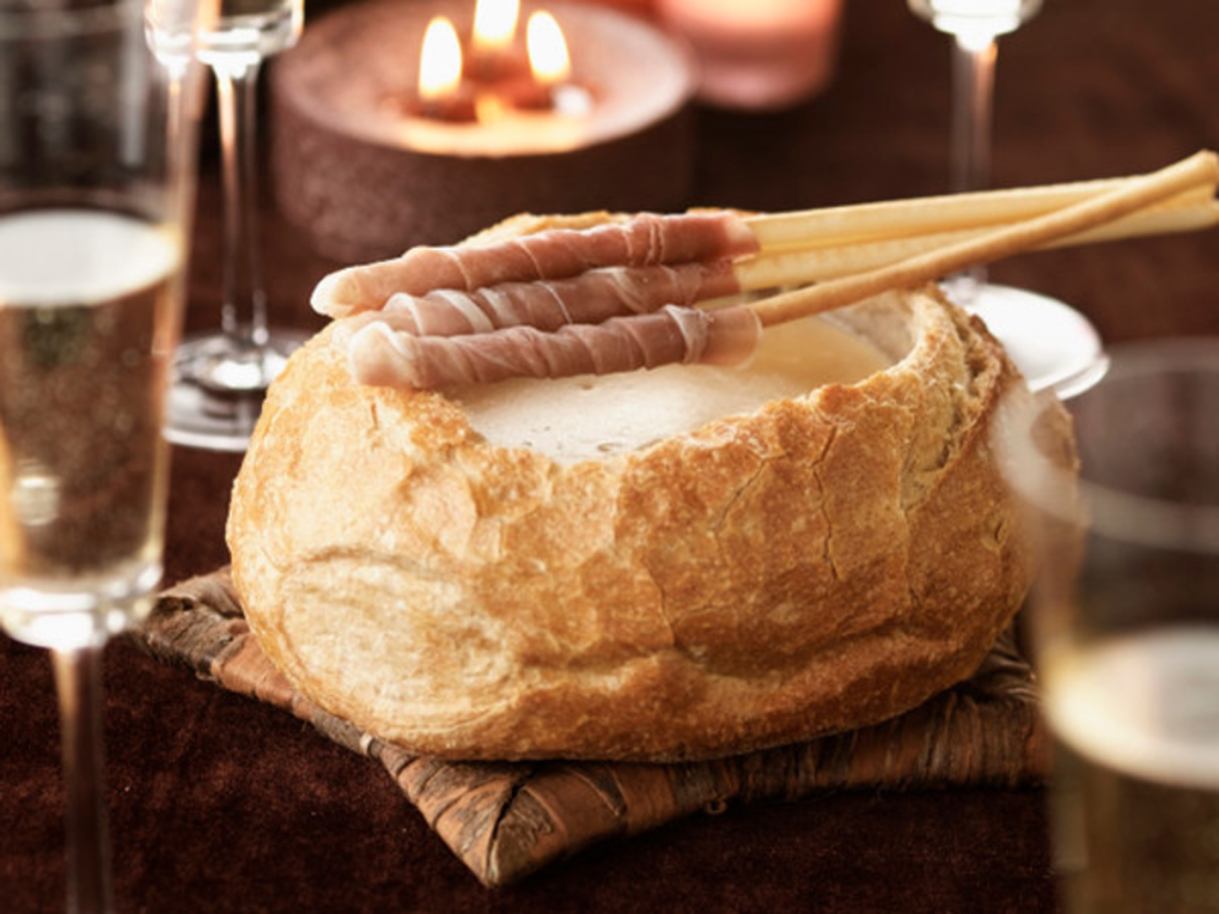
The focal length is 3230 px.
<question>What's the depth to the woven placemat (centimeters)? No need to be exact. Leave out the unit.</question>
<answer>79</answer>
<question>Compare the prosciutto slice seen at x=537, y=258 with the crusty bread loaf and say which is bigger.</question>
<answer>crusty bread loaf</answer>
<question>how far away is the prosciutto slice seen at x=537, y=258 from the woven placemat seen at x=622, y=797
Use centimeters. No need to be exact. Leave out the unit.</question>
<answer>14</answer>
